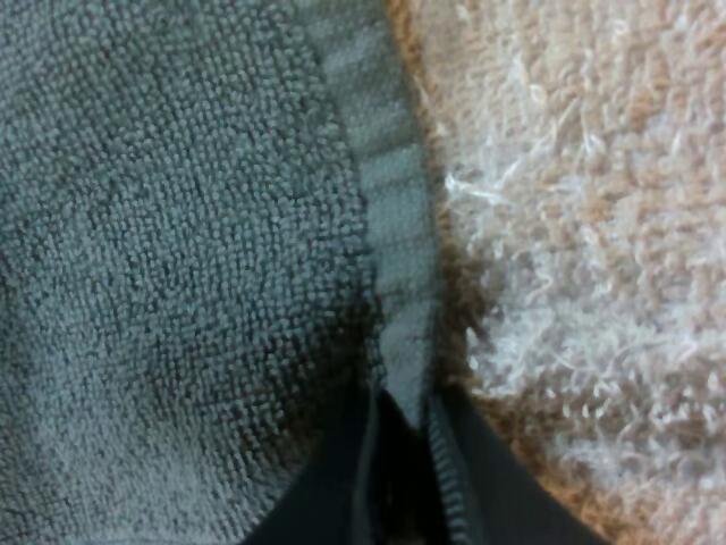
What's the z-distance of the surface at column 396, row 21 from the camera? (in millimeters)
106 millimeters
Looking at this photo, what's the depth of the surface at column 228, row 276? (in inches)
4.9 inches
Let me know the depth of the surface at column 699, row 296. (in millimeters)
96 millimeters
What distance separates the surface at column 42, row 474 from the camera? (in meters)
0.151 meters
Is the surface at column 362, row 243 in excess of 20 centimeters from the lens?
no
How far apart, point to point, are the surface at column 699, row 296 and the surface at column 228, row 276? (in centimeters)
7.6 centimeters
